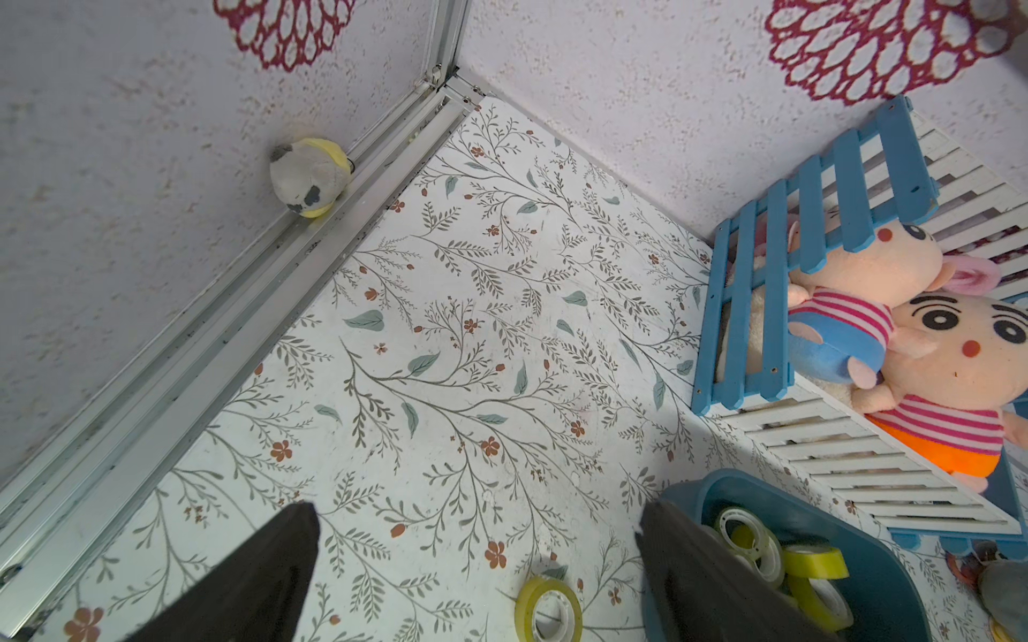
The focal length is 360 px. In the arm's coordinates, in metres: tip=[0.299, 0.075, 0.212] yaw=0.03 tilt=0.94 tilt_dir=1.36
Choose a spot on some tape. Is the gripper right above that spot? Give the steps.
Tape: pixel (547, 610)
Spot straight below the gripper: (407, 504)
Error right in the image ≈ 0.112 m
Error up in the image ≈ -0.071 m
Image right, in the arm's axes = (cos(yaw), sin(yaw)) = (cos(0.03), sin(0.03)) = (1.000, 0.030)
Image up, in the arm's axes = (-sin(yaw), cos(yaw)) = (-0.030, 1.000)
Move = error right · image right + error up · image up = 0.112 · (1.000, 0.030) + (-0.071) · (-0.030, 1.000) = (0.114, -0.068) m
New position = tip + move = (0.299, 0.075) + (0.114, -0.068) = (0.413, 0.007) m
Length of the move = √(0.114² + (-0.068)²) = 0.133 m
Lined up (within 0.02 m)? 0.133 ≥ 0.02, so no
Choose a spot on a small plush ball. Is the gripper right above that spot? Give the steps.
Small plush ball: pixel (308, 175)
Spot straight below the gripper: (407, 504)
Error right in the image ≈ -0.111 m
Error up in the image ≈ 0.249 m
Image right, in the arm's axes = (cos(yaw), sin(yaw)) = (cos(0.03), sin(0.03)) = (1.000, 0.030)
Image up, in the arm's axes = (-sin(yaw), cos(yaw)) = (-0.030, 1.000)
Move = error right · image right + error up · image up = -0.111 · (1.000, 0.030) + 0.249 · (-0.030, 1.000) = (-0.118, 0.246) m
New position = tip + move = (0.299, 0.075) + (-0.118, 0.246) = (0.181, 0.321) m
Length of the move = √((-0.118)² + 0.246²) = 0.273 m
Lined up (within 0.02 m)? 0.273 ≥ 0.02, so no
